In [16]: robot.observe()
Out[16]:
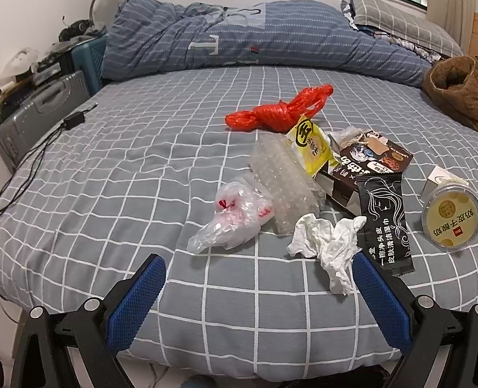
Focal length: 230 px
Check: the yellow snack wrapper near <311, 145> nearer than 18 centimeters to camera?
No.
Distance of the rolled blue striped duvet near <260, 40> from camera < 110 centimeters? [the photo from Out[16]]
Yes.
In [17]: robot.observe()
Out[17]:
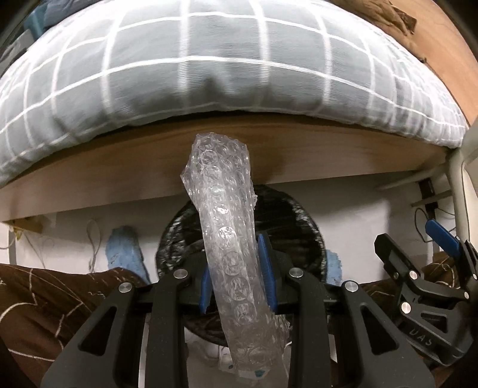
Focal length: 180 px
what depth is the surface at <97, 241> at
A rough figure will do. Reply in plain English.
About 47 centimeters.
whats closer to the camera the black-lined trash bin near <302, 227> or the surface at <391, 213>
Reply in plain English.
The black-lined trash bin near <302, 227>.
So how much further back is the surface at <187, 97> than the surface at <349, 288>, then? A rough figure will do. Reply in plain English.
3 centimeters.
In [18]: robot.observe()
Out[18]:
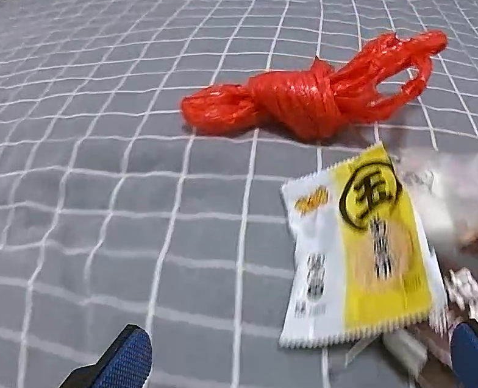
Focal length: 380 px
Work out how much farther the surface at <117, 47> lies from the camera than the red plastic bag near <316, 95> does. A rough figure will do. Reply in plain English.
Approximately 17 centimeters.
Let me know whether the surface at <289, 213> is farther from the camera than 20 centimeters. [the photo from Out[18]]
Yes.
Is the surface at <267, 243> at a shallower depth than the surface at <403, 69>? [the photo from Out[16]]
Yes.
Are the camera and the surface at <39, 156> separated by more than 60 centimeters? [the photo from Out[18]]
No.
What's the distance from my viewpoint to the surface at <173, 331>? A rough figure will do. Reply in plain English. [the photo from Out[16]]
19 centimeters.
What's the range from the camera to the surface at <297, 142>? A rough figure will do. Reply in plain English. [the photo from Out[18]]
Roughly 29 centimeters from the viewpoint.
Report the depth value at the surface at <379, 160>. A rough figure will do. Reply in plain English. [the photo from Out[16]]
Somewhere near 27 centimeters.
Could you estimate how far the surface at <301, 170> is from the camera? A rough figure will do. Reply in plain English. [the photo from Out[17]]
The camera is 28 centimeters from the surface at <301, 170>.
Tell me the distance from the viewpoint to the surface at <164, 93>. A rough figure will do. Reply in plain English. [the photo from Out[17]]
Approximately 9 centimeters.
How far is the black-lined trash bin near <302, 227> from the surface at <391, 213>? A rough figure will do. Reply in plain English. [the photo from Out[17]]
Close to 69 centimeters.
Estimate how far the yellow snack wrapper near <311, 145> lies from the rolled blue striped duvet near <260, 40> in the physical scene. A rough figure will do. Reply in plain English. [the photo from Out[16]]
Best guess: 69 centimeters.
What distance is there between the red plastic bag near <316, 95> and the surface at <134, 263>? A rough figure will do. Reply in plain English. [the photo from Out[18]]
About 17 centimeters.
